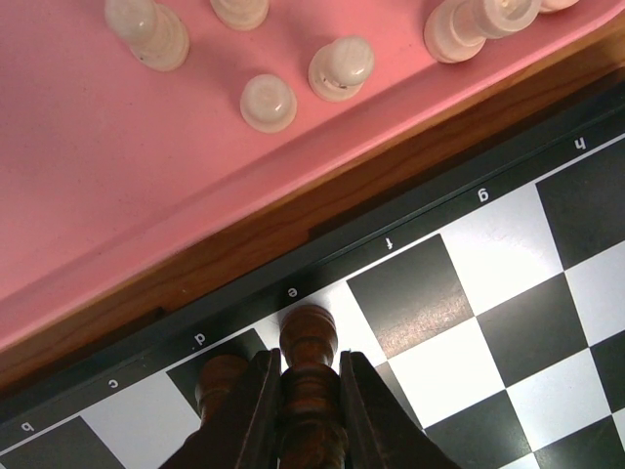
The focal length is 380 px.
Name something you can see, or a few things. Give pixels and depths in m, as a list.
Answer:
- pink tray (117, 167): 0.115 m

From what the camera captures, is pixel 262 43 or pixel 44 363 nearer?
pixel 262 43

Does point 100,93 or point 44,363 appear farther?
point 44,363

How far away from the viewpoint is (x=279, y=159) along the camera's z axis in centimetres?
11.7

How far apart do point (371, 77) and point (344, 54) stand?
0.097 ft

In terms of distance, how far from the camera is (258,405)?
2.57 inches

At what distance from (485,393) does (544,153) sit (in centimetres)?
8.1

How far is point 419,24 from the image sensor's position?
111 mm

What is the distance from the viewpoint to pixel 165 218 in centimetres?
11.9

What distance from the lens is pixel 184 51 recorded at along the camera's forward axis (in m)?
0.10

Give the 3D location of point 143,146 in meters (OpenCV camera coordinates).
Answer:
(-0.050, -0.027, 0.114)

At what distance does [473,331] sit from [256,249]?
0.249ft

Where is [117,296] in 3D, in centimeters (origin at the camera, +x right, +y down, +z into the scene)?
(-6.5, 2.0, 12.8)

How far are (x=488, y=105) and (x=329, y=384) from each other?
9.9 centimetres

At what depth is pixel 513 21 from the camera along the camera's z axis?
85 millimetres

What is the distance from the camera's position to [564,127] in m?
0.11

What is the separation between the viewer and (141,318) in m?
0.13

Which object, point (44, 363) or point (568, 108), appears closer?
point (568, 108)
